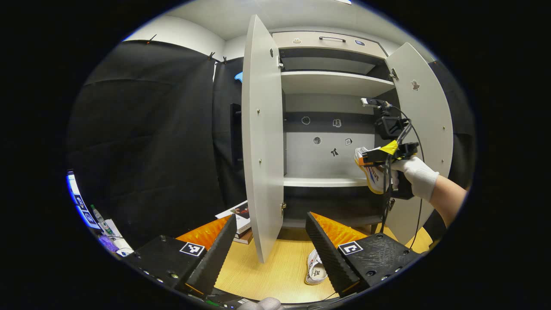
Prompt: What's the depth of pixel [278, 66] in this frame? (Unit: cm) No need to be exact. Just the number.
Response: 37

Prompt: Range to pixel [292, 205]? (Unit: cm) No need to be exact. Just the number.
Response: 64

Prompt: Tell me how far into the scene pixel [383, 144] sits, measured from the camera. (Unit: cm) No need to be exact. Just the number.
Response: 51

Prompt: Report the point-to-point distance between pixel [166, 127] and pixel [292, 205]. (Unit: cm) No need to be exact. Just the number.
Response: 88

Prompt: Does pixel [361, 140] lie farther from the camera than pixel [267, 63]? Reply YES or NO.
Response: YES

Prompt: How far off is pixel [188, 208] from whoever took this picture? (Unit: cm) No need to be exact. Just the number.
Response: 75

